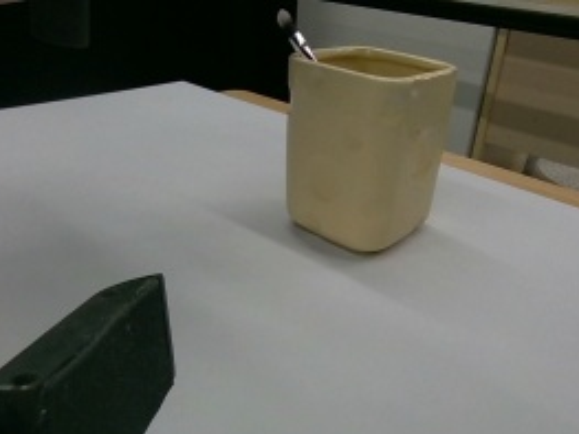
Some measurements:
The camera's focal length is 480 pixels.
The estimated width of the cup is 95 mm.
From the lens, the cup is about 247 mm away.
